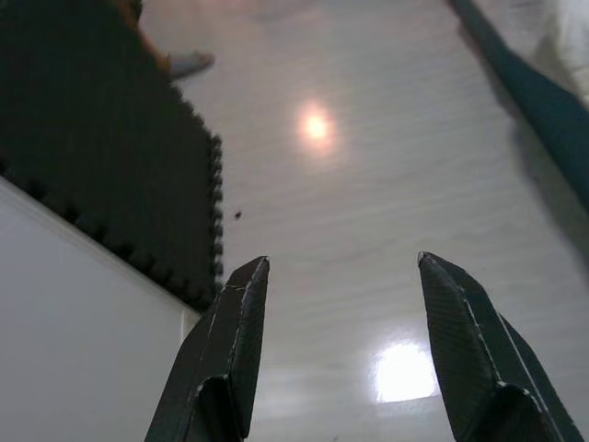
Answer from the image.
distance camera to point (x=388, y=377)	75.8 centimeters
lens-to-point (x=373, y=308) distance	83.1 centimeters
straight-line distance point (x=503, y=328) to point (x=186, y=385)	6.3 centimeters
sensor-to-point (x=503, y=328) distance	7.6 centimeters
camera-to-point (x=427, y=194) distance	94.5 centimeters
